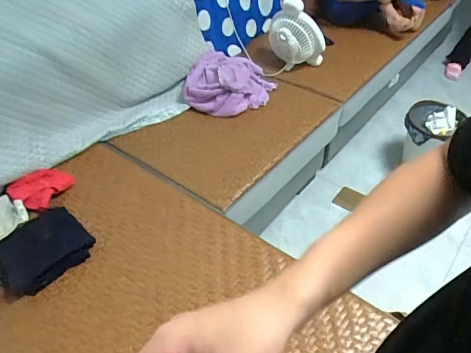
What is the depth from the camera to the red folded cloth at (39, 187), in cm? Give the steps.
Edges: (13, 200), (68, 173)
True span across the line of sight ≈ 18.4 cm
Span in the image = √((68 - 13)² + (200 - 173)²) = 61 px
Focal length ≈ 390 px
Depth = focal length × true span / span in the image = 390 × 18.4 / 61 = 117.6 cm
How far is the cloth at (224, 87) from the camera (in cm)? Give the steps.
Edges: (184, 84), (276, 84)
True span across the line of sight ≈ 35.8 cm
Span in the image = 276 - 184 = 92 px
Depth = focal length × true span / span in the image = 390 × 35.8 / 92 = 151.8 cm
